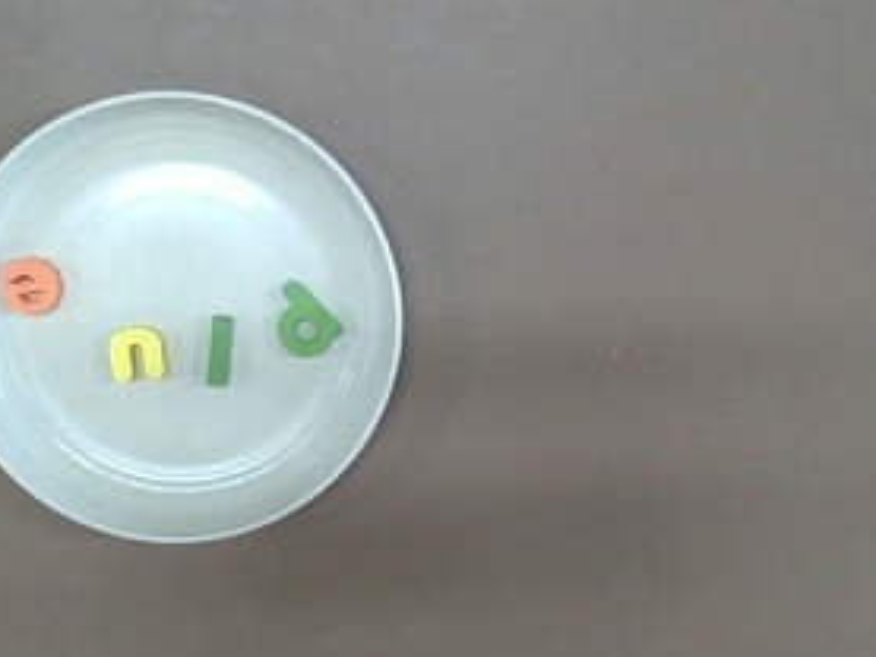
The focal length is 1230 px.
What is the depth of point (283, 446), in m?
0.551
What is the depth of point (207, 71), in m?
0.539
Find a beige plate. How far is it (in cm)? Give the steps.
Position in the image: (175, 317)
Edge pixels: (172, 93), (172, 541)
Apparent size = 541 - 93 = 448 px
Actual size ~ 19.8 cm
Distance from the camera = focal length * actual size / apparent size = 1230 * 19.8 / 448 = 54.4 cm
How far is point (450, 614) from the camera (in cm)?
57.5
